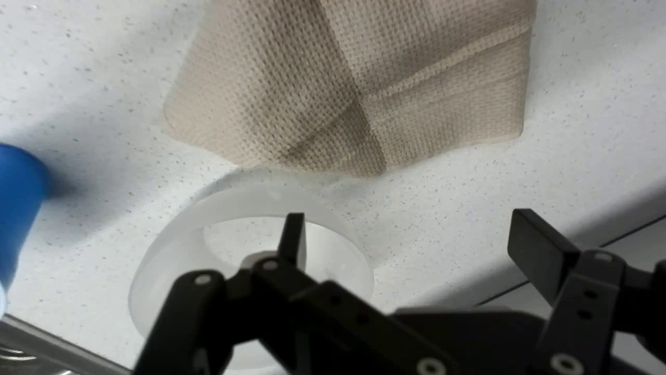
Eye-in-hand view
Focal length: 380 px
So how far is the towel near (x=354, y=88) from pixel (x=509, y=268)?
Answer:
36.2 centimetres
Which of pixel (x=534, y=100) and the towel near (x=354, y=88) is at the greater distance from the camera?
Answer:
pixel (x=534, y=100)
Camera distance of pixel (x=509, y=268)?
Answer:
51.8 centimetres
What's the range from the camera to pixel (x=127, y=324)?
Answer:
43.4 centimetres
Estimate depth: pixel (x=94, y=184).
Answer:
32.2 centimetres
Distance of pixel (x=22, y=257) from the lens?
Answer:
35.2 centimetres
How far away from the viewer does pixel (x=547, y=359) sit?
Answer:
7.0 centimetres
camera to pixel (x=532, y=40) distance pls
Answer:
32.2 centimetres
